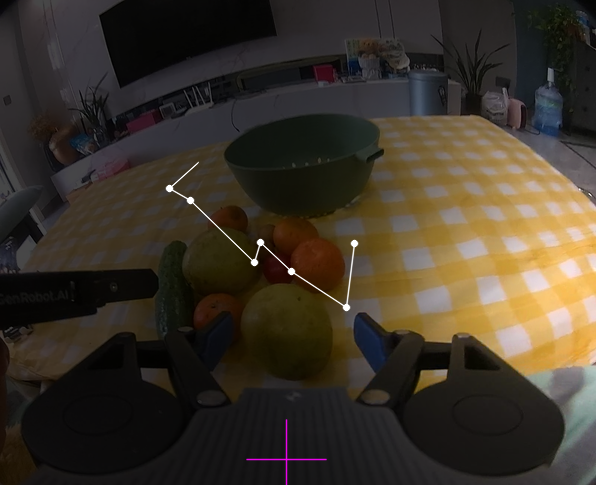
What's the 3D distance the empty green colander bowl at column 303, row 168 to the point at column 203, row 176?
303 mm
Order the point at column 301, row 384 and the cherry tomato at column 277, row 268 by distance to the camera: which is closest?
the point at column 301, row 384
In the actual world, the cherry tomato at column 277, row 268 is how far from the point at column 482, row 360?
201 mm
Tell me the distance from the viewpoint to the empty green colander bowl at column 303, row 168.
257 mm
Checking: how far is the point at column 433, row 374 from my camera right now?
157 mm
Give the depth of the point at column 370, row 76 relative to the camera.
1538 mm
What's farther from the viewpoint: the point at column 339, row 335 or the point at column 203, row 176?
the point at column 203, row 176
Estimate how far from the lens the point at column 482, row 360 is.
68 mm
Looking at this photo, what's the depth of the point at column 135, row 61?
1419 mm
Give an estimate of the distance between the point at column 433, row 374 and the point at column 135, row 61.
2281 mm
